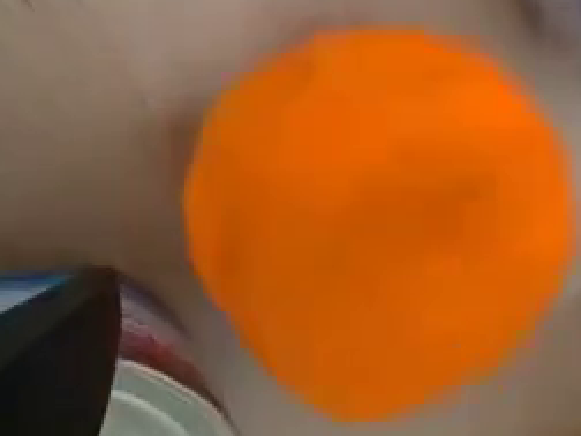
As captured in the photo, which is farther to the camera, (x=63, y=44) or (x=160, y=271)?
(x=160, y=271)

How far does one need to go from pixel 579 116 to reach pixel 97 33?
0.121 m

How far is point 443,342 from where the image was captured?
12.1 cm

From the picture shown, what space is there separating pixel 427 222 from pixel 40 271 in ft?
0.299

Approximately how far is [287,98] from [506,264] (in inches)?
1.73

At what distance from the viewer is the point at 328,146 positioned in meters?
0.111

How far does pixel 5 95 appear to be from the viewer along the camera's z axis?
151 mm

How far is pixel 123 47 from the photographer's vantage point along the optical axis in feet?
0.502

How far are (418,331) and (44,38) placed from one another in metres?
0.092

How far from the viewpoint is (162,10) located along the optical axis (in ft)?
0.500

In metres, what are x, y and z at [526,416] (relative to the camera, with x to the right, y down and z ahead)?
(0.070, 0.059, 0.225)

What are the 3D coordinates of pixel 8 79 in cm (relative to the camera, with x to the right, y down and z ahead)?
(-5.6, -2.8, 15.0)

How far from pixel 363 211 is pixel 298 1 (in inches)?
2.56

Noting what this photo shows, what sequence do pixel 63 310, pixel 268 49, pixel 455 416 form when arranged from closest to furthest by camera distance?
pixel 63 310, pixel 268 49, pixel 455 416

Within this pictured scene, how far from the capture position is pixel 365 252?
0.115 meters

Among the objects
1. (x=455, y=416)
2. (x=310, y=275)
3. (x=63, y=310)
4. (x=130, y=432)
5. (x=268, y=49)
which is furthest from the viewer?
(x=455, y=416)

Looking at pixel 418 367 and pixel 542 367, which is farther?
pixel 542 367

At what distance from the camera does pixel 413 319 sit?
0.120 metres

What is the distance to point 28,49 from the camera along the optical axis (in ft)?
0.488

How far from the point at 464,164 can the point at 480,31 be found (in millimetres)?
72

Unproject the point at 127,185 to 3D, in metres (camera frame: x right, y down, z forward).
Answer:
(-0.035, -0.007, 0.164)

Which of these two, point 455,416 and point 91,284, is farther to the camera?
point 455,416

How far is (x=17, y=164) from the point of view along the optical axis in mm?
156
